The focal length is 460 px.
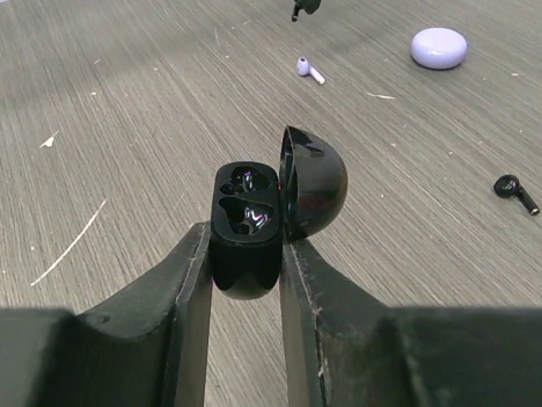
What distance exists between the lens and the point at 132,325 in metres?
0.071

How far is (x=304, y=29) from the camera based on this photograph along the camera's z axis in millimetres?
472

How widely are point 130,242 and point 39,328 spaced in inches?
11.35

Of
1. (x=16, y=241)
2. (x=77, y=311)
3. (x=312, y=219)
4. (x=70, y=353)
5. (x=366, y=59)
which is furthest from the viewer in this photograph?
(x=366, y=59)

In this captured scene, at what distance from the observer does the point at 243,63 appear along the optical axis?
17.37 inches

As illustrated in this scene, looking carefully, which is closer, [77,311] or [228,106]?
[77,311]

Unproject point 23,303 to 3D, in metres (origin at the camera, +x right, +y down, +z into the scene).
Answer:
(-0.159, 0.064, 0.288)

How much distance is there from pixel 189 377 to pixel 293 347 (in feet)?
0.075

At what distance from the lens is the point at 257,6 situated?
51.1 centimetres

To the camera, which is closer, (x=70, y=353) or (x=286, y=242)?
(x=70, y=353)

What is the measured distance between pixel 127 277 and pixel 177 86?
20.5 cm

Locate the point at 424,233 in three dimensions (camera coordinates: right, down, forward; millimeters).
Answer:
(101, 20, 305)

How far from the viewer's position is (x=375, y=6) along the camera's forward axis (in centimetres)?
49.5

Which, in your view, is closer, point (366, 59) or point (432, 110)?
point (432, 110)

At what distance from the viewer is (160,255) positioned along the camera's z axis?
11.99 inches

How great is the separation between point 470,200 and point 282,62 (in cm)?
22.0

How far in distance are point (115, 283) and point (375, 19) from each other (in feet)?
1.228

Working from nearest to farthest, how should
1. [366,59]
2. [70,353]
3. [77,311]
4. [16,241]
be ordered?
1. [70,353]
2. [77,311]
3. [16,241]
4. [366,59]

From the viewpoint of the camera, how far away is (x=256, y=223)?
12.6 cm

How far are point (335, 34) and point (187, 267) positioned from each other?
41.4cm

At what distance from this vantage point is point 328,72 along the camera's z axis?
16.66 inches

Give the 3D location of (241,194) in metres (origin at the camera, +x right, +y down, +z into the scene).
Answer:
(-0.009, -0.003, 0.132)

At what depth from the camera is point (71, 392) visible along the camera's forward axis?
0.137 ft
